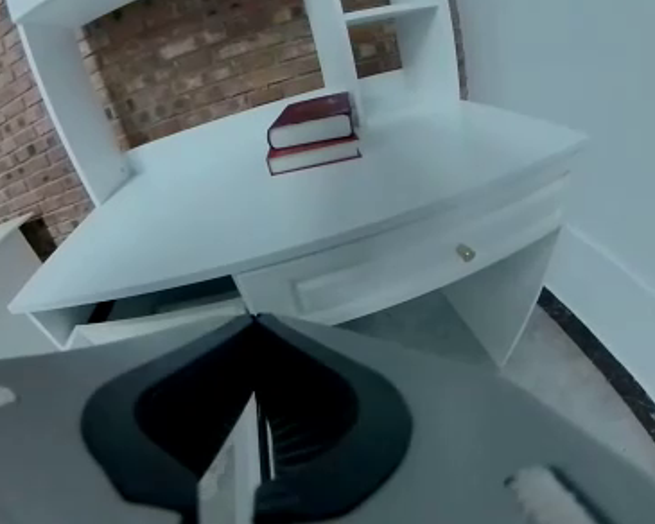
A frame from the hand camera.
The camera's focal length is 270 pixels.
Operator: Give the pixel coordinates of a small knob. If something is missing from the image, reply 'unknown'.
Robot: <463, 253>
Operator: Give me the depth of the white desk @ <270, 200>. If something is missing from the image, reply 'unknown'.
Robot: 405 mm
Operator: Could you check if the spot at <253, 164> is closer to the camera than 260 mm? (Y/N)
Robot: N
